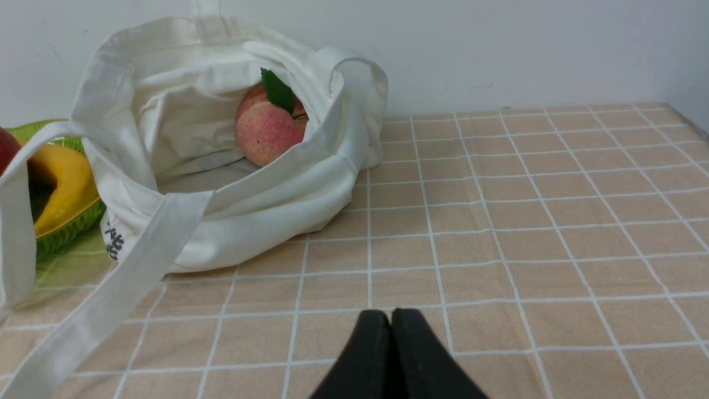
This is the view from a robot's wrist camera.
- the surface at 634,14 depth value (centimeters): 53.6
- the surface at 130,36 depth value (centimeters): 43.3
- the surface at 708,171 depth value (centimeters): 47.2
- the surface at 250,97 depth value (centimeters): 46.9
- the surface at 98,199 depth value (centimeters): 42.2
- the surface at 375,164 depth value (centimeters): 48.6
